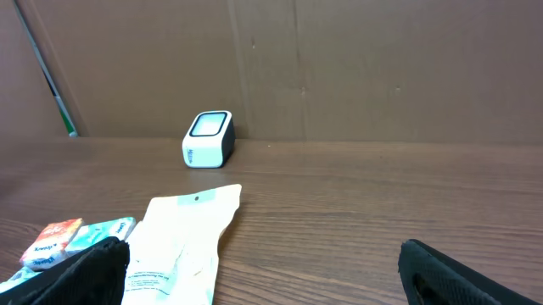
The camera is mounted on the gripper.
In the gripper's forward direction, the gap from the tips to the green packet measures 0.230 meters.
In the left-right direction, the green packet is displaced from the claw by 0.214 meters left.
